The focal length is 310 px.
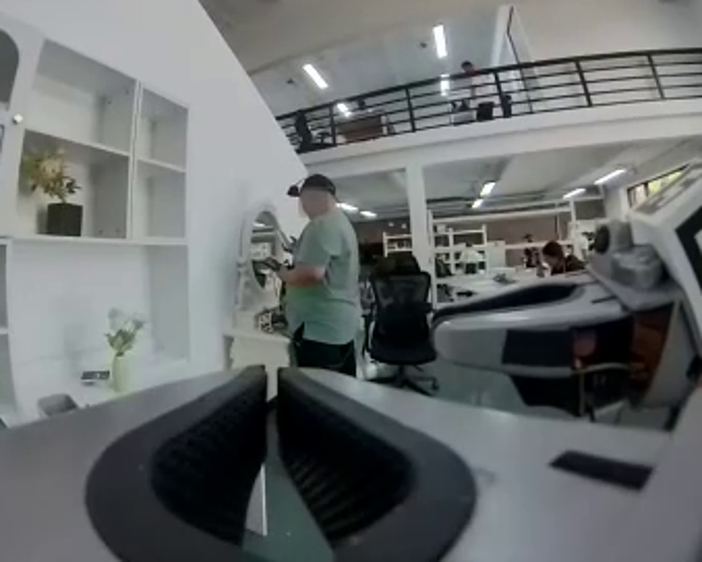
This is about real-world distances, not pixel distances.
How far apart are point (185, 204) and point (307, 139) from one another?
4447 mm

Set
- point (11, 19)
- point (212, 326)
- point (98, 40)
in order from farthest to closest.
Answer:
point (212, 326), point (98, 40), point (11, 19)

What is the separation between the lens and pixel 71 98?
759 millimetres

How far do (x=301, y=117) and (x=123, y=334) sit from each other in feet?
17.229

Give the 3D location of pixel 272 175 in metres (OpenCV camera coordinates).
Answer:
(-0.619, -0.850, 2.370)

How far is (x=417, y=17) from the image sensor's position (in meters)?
4.231

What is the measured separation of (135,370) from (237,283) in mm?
976

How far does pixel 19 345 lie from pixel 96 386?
0.307m

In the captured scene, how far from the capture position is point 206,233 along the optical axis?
1640 millimetres

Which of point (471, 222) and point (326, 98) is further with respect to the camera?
point (471, 222)

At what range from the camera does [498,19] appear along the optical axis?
179.09 inches

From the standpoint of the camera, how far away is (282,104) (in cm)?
549.9

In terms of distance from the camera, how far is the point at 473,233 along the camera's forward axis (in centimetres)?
598.6

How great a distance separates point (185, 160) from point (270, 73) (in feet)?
18.102

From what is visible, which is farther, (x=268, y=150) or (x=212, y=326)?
(x=268, y=150)

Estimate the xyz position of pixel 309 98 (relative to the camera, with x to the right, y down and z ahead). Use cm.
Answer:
(-68.8, -355.3, 543.6)

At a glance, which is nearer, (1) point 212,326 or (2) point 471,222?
(1) point 212,326

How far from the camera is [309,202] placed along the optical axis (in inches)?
70.50

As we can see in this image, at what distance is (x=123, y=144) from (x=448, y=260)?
582.3 cm

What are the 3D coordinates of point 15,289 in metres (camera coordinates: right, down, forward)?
(-1.084, 0.094, 0.681)

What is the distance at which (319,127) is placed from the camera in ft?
16.330

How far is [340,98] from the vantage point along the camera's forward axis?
16.887 feet

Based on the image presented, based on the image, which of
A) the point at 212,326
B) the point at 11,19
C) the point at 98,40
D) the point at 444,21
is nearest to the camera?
the point at 11,19
